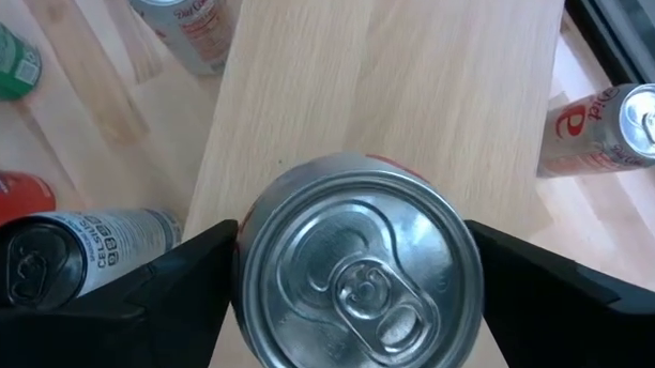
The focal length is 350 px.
### Find the distance between the shelf board at (391,86) and the camera. Answer in centimeters.
20.7 centimetres.

### Which is farther from the spot the photo was taken from, the spot at (626,185) or the spot at (31,210)?
The spot at (626,185).

### From the camera, how far is the spot at (451,156) in centimeters?
20.8 centimetres.

### Between the spot at (111,119) and the spot at (369,27), which is at greater depth?
The spot at (111,119).

### Could you work out the distance between the shelf board at (391,86) and the spot at (298,297) in centimeters?
15.7 centimetres.

### What distance is there between the spot at (369,27) and the spot at (626,185) in centimeters?
35.2 centimetres.

### What's the depth of the spot at (316,320) in this frame in centimeters?
8.4 centimetres.

### What depth would a depth sensor at the camera report for the spot at (298,297) in centimeters?
8.4 centimetres.

